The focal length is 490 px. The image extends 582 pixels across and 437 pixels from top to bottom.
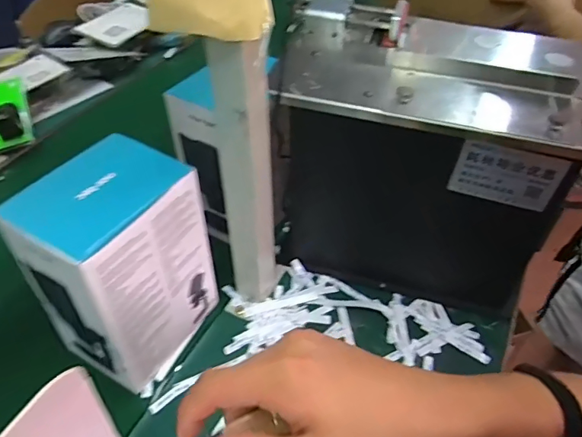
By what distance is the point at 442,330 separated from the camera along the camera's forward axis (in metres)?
0.622

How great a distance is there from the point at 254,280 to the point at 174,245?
14.3 cm

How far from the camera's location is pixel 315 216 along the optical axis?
63.9 cm

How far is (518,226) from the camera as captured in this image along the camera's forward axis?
534 mm

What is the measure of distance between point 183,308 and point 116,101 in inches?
24.74

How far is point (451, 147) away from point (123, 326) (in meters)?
0.366

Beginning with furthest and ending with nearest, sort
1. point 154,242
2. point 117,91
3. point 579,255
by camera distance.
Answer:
point 117,91 → point 579,255 → point 154,242

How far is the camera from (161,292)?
53.2 cm

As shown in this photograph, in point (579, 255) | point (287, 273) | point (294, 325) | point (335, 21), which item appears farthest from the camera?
point (579, 255)

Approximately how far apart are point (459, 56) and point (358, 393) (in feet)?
1.526

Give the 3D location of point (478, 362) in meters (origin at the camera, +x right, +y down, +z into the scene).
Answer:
(0.230, 0.176, 0.590)

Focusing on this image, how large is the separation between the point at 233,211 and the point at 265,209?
0.120 ft

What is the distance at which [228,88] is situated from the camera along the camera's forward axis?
43.4 cm

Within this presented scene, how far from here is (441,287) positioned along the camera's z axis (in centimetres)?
63.4

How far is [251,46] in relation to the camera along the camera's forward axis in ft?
1.334

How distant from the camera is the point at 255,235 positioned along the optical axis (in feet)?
1.865

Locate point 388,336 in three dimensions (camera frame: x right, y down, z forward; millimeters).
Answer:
(125, 151, 621)

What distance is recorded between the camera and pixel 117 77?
108.1 centimetres

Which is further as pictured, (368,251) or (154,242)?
(368,251)

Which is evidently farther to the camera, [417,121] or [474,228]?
[474,228]

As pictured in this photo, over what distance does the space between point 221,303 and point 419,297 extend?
26.6cm

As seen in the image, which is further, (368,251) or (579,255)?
(579,255)

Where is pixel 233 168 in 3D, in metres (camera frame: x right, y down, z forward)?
(-0.059, -0.051, 0.507)
